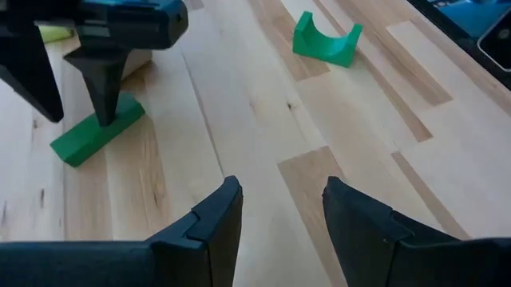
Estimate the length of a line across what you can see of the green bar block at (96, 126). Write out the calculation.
True size: about 2.7 cm
Edges: (88, 116), (108, 141)
Size in pixels = sqrt((108 - 88)^2 + (141 - 116)^2) = 32 px
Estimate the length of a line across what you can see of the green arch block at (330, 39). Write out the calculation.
True size: about 5.8 cm
Edges: (295, 30), (355, 46)
Size in pixels = sqrt((355 - 295)^2 + (46 - 30)^2) = 62 px
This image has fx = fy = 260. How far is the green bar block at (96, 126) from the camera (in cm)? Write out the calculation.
Depth = focal length * true size / size in pixels = 260 * 2.7 / 32 = 21.9 cm
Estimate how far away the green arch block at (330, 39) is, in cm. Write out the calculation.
Depth = focal length * true size / size in pixels = 260 * 5.8 / 62 = 24.3 cm
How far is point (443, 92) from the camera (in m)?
0.24
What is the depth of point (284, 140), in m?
0.22
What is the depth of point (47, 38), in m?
0.28
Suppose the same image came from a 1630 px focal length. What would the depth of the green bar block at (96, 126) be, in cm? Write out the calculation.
Depth = focal length * true size / size in pixels = 1630 * 2.7 / 32 = 137.5 cm
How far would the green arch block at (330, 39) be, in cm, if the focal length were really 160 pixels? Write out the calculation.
Depth = focal length * true size / size in pixels = 160 * 5.8 / 62 = 15.0 cm
